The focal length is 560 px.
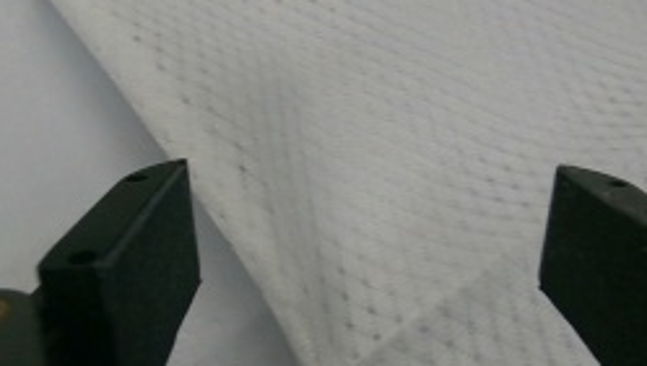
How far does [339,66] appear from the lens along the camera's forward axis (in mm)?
182

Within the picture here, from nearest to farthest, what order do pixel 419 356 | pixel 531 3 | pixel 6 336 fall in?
pixel 6 336
pixel 419 356
pixel 531 3

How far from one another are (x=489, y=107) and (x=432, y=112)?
0.019 metres

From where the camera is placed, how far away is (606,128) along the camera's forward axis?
0.174 metres

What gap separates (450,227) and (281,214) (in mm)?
46

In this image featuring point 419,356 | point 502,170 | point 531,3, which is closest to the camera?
point 419,356

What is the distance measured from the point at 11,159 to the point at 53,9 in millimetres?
60

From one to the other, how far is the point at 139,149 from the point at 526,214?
11.1cm

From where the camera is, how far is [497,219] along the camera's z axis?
0.156 m

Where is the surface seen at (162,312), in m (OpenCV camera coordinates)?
(-0.026, 0.021, 0.090)

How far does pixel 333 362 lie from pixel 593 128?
10.9 centimetres

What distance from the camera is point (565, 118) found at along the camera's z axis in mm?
176

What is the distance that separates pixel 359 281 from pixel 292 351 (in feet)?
0.082

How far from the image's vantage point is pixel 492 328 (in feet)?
0.455

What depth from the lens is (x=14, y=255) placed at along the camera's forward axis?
144mm

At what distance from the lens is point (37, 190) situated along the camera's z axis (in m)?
0.154

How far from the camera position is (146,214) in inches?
3.42

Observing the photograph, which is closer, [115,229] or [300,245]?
[115,229]

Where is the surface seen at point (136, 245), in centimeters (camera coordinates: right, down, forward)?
(-2.7, 0.9, 8.2)

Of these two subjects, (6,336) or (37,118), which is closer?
(6,336)

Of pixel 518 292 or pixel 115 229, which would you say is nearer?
pixel 115 229

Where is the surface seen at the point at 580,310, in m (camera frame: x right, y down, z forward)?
(0.044, 0.022, 0.094)

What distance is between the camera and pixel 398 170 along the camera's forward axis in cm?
16.3
